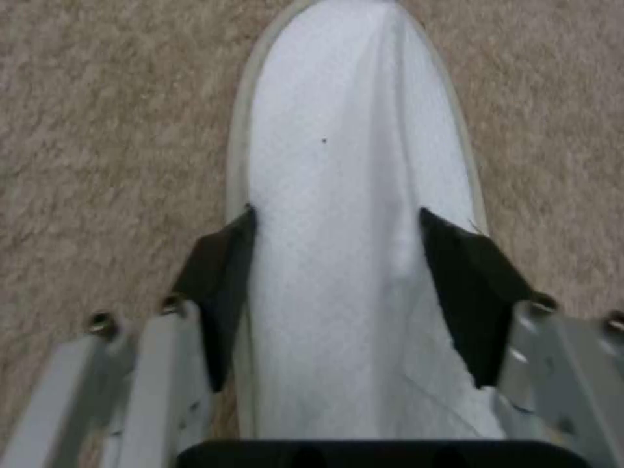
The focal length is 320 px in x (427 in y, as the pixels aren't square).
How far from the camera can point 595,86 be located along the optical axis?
0.617 ft

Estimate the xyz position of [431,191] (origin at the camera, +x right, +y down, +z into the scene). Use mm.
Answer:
(58, -16, 154)

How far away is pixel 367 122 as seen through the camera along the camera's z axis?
0.478 feet

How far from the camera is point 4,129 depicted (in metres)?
0.111

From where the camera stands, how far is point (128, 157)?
4.81 inches

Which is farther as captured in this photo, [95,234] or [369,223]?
[369,223]

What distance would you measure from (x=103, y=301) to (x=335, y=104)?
0.113 m

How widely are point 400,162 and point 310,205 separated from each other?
0.140 feet

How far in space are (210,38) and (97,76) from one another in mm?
48

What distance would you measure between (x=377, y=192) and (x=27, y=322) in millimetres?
133

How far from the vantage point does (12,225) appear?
10.5 centimetres

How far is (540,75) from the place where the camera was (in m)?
0.182

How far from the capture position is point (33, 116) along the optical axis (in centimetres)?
11.4

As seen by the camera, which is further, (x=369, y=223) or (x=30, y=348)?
(x=369, y=223)

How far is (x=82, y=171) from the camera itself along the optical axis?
115 millimetres

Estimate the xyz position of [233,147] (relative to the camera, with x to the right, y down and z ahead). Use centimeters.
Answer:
(-3.5, -2.9, 13.8)

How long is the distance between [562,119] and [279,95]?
0.528 ft

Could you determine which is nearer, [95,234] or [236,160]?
[95,234]

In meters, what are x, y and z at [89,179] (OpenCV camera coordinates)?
(-0.084, -0.015, 0.116)

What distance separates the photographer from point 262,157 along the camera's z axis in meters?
0.140
